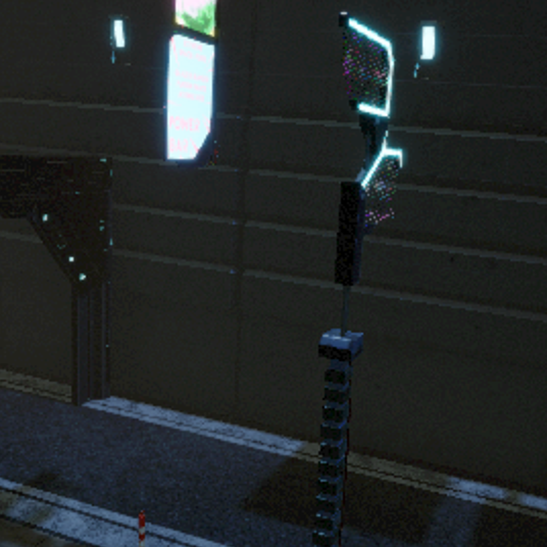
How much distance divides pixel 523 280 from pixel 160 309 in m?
7.22

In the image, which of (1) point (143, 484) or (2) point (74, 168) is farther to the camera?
(2) point (74, 168)

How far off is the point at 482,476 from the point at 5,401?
9.45 meters

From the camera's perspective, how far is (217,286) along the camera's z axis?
12.7 metres

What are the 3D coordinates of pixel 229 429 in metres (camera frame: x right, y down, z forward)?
(-0.77, 3.02, 12.82)

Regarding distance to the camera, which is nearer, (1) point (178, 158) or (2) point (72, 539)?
(2) point (72, 539)

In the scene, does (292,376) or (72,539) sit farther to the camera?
(292,376)

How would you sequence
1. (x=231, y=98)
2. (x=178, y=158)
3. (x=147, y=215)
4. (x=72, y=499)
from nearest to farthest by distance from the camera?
(x=72, y=499) < (x=178, y=158) < (x=231, y=98) < (x=147, y=215)

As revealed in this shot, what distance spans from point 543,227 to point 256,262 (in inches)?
203

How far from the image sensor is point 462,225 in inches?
409

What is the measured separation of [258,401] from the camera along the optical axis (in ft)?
42.4

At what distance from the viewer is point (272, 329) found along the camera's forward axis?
1254 centimetres

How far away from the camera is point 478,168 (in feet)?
33.3

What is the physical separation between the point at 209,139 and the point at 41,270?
513 centimetres

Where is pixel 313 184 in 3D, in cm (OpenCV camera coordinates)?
(76, -155, 1148)

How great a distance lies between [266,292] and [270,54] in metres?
4.28

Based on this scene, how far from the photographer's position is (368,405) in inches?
467

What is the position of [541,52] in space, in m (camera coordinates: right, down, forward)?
(4.17, -3.42, 9.65)

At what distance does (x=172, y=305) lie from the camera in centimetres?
1349

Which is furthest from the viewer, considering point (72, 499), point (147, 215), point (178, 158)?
point (147, 215)

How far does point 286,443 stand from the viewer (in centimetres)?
1227

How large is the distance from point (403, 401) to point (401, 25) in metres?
6.46

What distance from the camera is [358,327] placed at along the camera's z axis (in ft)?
37.7
